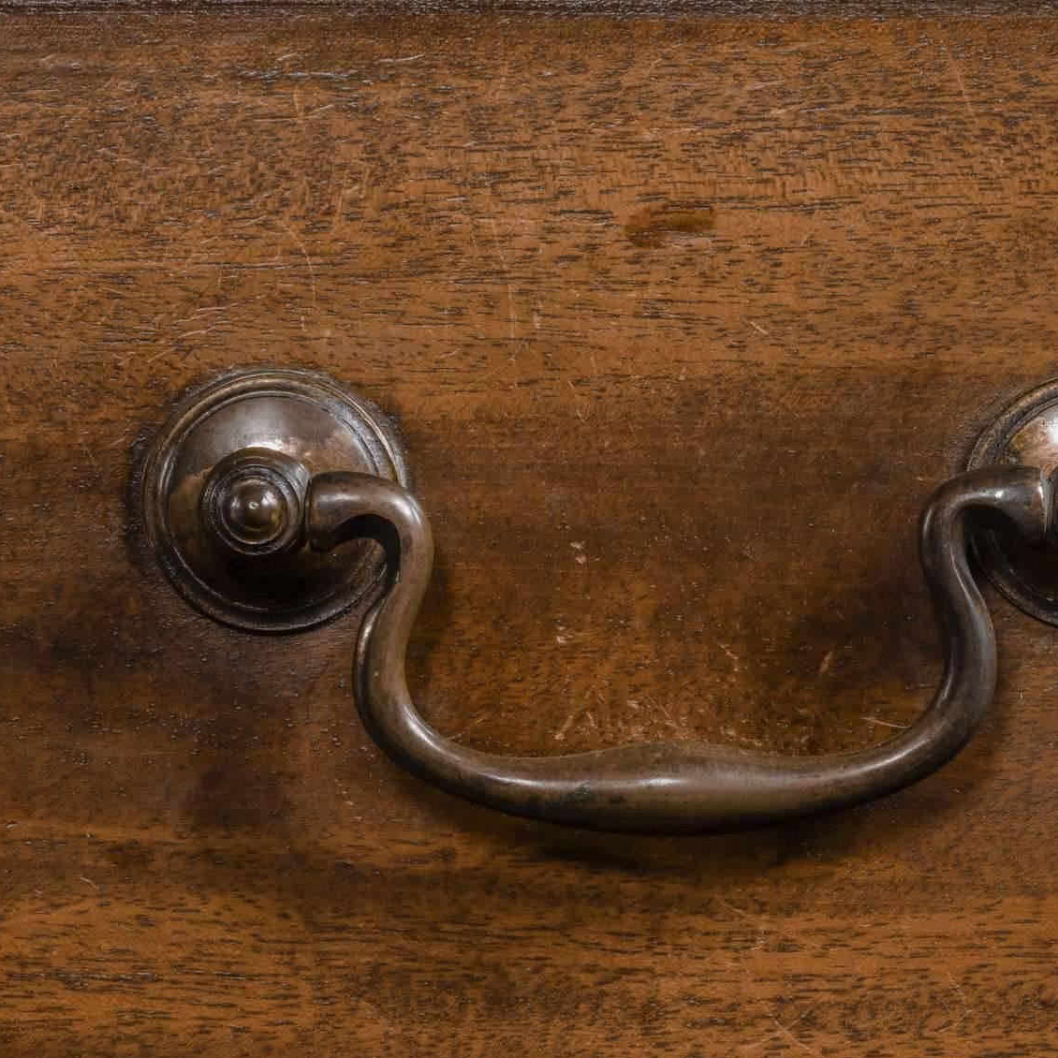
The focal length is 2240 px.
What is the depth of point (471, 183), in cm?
24.6
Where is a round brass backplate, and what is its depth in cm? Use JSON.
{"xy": [262, 495], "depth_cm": 23.3}
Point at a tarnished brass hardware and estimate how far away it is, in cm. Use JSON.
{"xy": [336, 491], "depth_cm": 23.2}
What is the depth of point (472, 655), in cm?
25.0
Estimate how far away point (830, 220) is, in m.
0.247
